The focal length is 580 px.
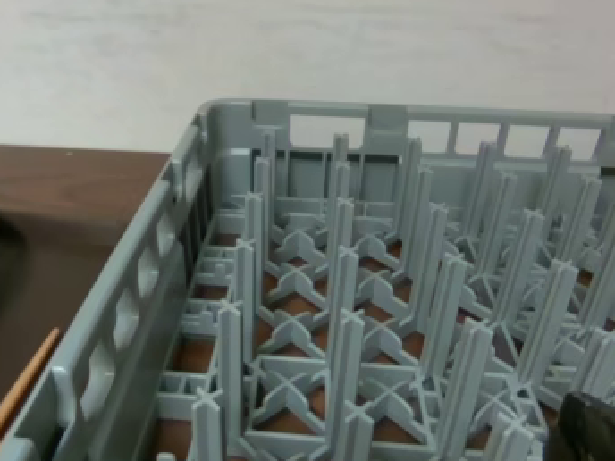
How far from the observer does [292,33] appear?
55.2 cm

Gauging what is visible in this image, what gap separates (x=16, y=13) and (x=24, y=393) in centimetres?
41.1

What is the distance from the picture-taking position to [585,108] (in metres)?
0.584

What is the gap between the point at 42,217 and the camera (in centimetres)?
48.0

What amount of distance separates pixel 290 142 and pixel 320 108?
38 mm

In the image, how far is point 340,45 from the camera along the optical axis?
0.557 metres

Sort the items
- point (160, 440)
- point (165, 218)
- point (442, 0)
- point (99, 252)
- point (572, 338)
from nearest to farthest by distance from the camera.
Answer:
1. point (160, 440)
2. point (165, 218)
3. point (572, 338)
4. point (99, 252)
5. point (442, 0)

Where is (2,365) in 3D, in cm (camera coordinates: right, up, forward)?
(-18.1, -8.0, 32.7)

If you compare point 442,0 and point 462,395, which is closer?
point 462,395

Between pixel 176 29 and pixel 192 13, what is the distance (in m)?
0.023

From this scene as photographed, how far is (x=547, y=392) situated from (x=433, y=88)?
337 mm

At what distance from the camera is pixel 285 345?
1.157 feet

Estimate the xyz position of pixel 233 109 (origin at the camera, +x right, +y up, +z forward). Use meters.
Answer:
(-0.062, 0.099, 0.472)

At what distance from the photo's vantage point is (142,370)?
284 mm

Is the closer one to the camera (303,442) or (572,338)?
(303,442)

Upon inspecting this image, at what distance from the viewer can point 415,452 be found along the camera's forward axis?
0.283 metres

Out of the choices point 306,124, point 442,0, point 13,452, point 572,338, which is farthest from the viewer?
point 442,0

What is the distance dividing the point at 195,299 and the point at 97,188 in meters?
0.212

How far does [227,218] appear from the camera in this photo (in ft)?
1.558

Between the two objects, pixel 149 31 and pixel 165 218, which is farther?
pixel 149 31

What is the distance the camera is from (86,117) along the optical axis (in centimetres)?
60.0

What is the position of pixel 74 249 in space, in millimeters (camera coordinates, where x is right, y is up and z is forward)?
(-184, -15, 442)

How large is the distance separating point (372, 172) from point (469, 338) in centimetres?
25.9
